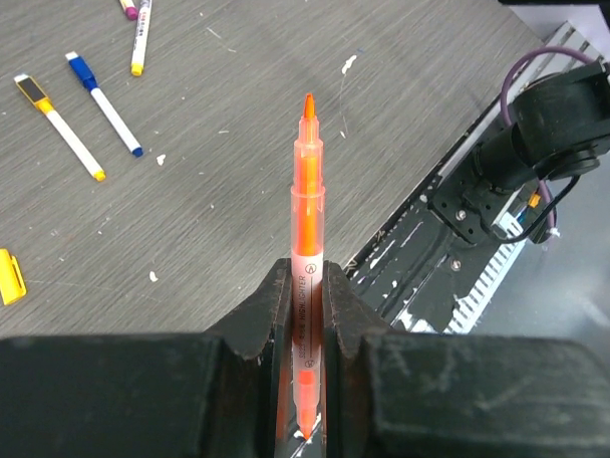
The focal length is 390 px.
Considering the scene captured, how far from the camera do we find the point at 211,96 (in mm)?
387

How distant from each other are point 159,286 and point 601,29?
0.678m

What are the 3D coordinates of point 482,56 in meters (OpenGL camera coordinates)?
(0.233, 0.226, -0.508)

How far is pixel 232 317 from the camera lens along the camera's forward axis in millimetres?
91

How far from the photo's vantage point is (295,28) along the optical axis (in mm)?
436

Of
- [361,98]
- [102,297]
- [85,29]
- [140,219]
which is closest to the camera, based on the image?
[102,297]

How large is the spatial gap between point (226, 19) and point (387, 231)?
28.1cm

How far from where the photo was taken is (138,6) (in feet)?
1.279

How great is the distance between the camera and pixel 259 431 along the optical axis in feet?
0.224

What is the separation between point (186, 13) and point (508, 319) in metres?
0.465

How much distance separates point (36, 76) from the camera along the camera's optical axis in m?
0.345

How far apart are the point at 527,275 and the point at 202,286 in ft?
1.146

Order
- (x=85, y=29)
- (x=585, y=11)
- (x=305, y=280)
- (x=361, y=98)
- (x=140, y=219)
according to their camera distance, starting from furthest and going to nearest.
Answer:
1. (x=585, y=11)
2. (x=361, y=98)
3. (x=85, y=29)
4. (x=140, y=219)
5. (x=305, y=280)

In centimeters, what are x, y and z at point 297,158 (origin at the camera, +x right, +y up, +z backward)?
(-0.2, 1.9, -10.4)

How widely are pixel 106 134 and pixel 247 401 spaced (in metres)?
0.357

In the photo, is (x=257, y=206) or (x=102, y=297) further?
(x=257, y=206)

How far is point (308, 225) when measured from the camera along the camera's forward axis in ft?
0.367

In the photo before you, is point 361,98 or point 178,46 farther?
point 361,98

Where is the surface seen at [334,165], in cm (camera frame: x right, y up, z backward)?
(3.1, 6.6, -40.4)

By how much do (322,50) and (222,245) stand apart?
0.820ft

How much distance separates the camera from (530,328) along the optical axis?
0.416 meters

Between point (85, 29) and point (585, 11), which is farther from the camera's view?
point (585, 11)

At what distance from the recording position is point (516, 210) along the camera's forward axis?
456mm
